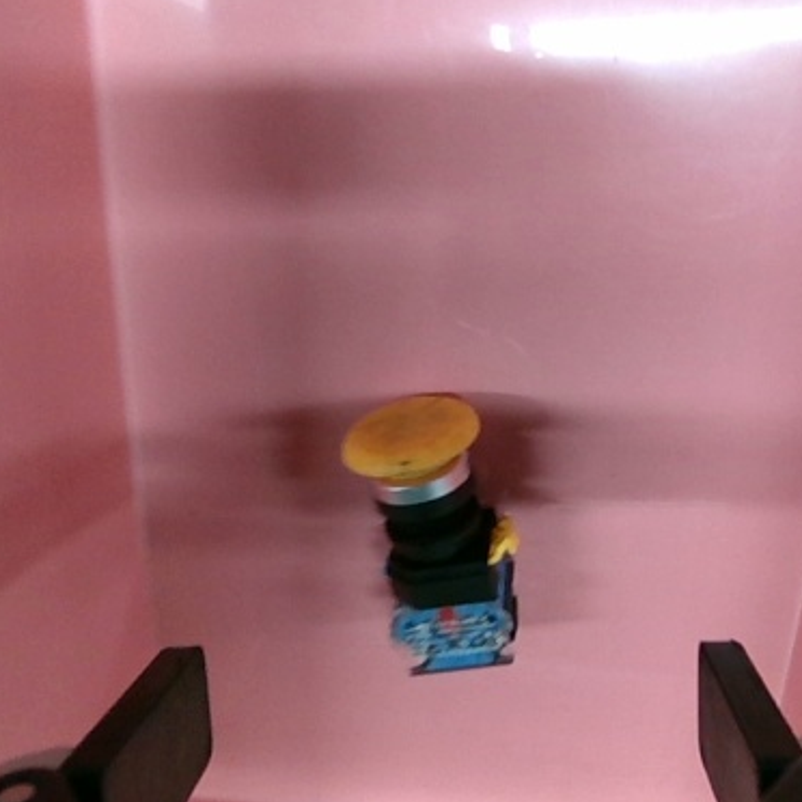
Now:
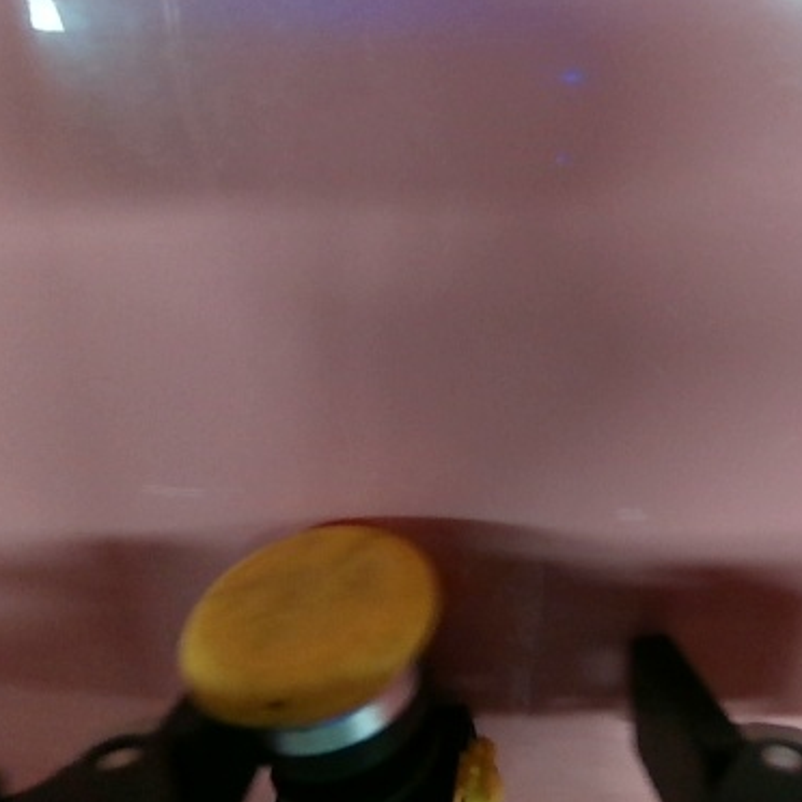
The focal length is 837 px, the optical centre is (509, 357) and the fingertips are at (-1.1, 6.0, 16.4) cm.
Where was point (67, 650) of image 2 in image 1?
[250, 481]
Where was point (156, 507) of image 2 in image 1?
[310, 391]
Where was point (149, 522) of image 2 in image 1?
[306, 400]
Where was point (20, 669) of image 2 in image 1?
[218, 497]
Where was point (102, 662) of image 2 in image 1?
[269, 490]
